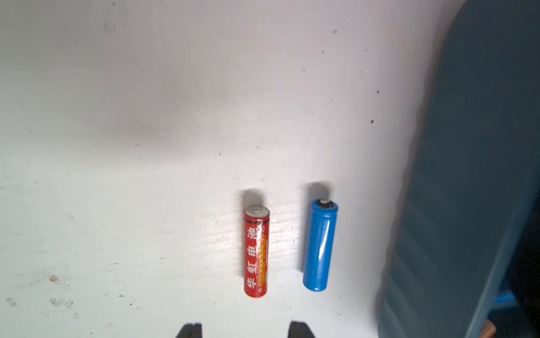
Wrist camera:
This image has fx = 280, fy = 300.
How far off is the surface at (226, 321) from whoever took this picture? [meters]

0.169

What is the Euclidean distance between the surface at (86, 212) and the surface at (173, 129)? [meters]

0.059

From the camera, how far is the surface at (442, 34)? [meters]

0.133

